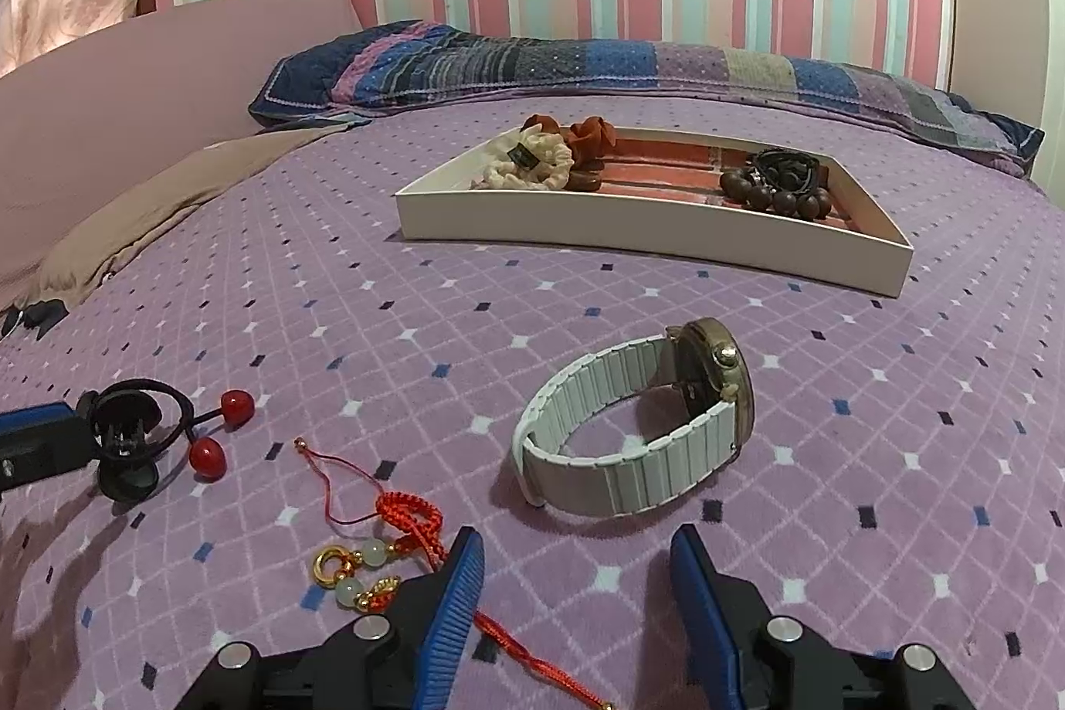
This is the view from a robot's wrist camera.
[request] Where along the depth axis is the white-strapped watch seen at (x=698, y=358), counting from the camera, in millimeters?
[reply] 139 mm
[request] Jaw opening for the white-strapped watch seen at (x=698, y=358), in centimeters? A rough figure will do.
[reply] 7 cm
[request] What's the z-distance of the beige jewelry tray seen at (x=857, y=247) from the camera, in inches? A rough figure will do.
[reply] 9 in
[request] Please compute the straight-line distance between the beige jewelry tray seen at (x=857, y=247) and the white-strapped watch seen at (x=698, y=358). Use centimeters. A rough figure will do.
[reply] 17 cm
